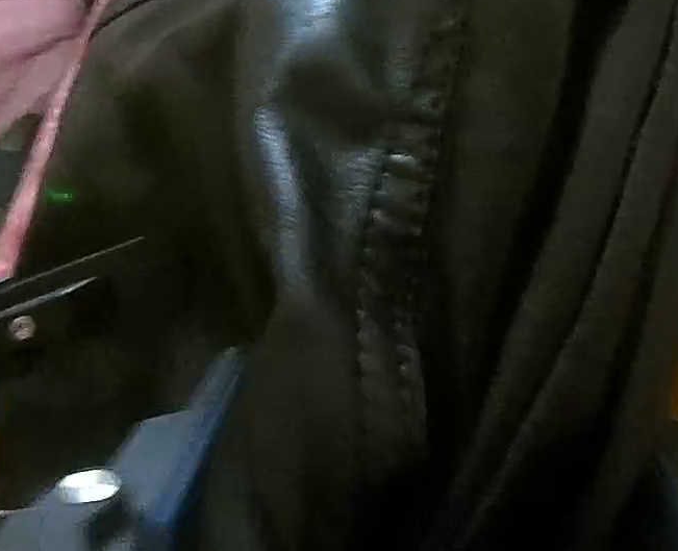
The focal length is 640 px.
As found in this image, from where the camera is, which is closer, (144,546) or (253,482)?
(144,546)

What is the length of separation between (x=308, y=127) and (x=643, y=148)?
5.1 cm

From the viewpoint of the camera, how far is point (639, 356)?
87mm

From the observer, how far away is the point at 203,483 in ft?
0.309

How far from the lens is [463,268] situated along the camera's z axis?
88mm

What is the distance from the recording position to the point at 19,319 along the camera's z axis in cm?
13.3

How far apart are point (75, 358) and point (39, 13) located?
73.1 centimetres

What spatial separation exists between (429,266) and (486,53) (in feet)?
0.102

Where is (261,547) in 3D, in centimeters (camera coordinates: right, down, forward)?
(-1.3, 4.4, 9.6)

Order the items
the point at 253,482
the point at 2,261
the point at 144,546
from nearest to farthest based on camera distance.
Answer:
the point at 144,546 < the point at 253,482 < the point at 2,261

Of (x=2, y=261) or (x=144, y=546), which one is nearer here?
(x=144, y=546)

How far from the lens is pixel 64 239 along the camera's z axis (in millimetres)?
166

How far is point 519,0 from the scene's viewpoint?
0.269 feet

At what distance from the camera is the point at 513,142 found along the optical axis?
85 millimetres

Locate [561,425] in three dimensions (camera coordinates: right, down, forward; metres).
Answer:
(0.032, 0.022, 0.087)

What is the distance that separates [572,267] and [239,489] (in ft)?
0.202

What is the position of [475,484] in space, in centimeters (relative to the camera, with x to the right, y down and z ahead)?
(1.9, 3.1, 9.0)

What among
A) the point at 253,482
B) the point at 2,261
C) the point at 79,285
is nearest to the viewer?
the point at 253,482

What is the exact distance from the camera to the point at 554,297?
8.6cm

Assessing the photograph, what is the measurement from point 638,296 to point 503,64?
4.0 cm

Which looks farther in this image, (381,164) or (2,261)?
(2,261)

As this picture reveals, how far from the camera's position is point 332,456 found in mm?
92

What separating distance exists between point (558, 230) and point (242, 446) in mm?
58
